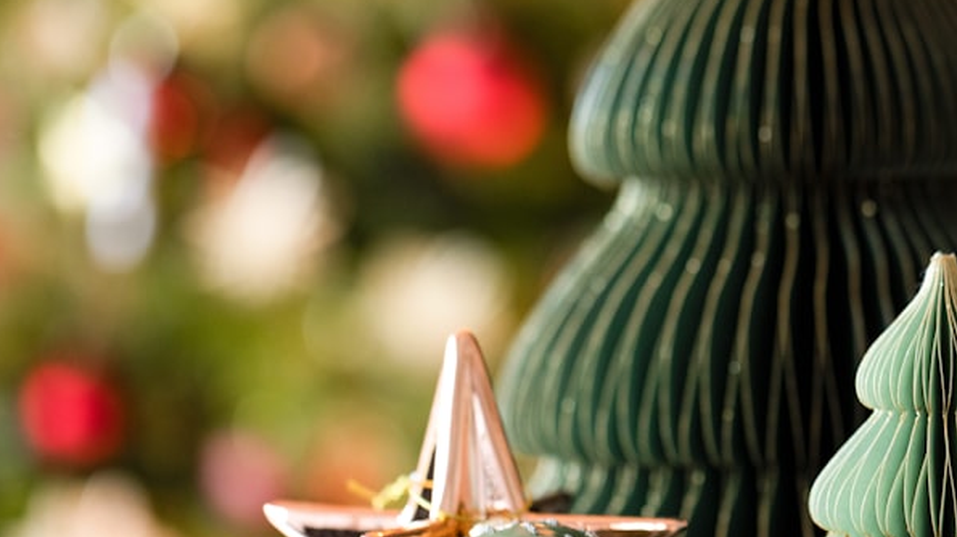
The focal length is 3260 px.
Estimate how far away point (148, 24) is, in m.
1.584
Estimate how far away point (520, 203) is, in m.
1.558
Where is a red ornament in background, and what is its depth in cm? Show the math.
Pixel: (472, 100)
Edge pixels: (406, 61), (539, 140)
Apparent span = √((539 − 406)² + (140 − 61)²) = 155 px
Physical span ≈ 7.1 cm
Depth = focal length × physical span / apparent span = 3260 × 7.1 / 155 = 149.3 cm
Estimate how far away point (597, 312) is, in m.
0.864
